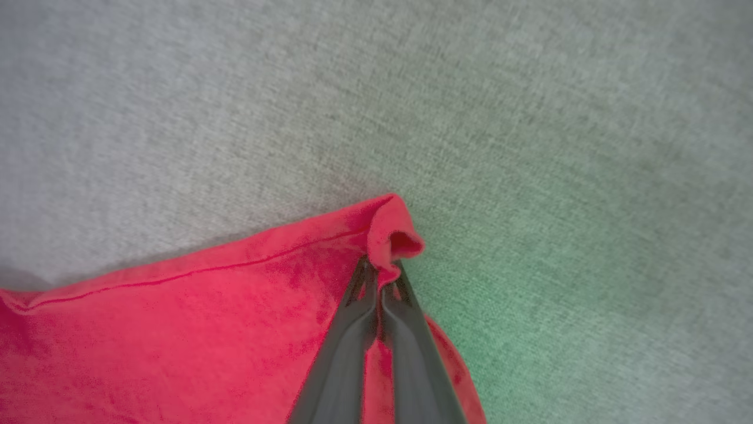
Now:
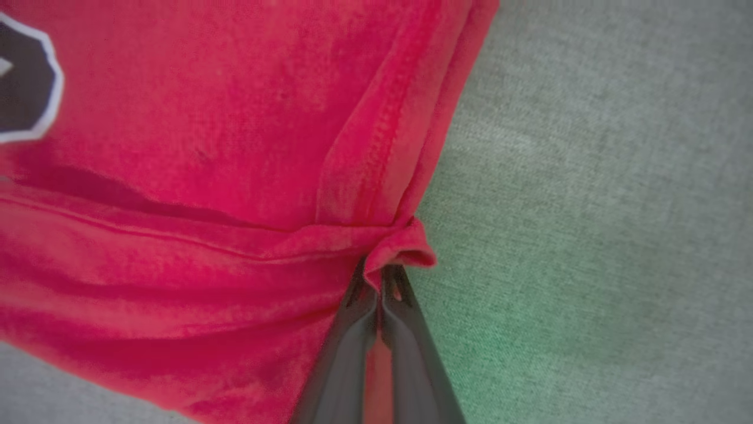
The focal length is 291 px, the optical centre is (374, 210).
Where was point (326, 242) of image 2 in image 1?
moved
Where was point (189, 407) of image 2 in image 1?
out of view
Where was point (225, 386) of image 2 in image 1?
out of view
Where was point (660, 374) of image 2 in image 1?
out of view
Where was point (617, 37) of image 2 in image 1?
out of view
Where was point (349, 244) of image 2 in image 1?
moved
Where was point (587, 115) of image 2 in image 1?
out of view
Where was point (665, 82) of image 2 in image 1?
out of view
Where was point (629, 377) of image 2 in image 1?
out of view
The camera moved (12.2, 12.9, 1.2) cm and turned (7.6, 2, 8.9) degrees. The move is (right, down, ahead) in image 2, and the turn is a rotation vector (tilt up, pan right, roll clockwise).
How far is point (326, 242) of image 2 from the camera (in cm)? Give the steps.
In image 1: it moved, so can't triangulate
Estimated depth ~ 8.6 cm
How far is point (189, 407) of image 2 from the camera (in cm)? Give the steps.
In image 1: out of view, so can't triangulate
Estimated depth ~ 9.9 cm
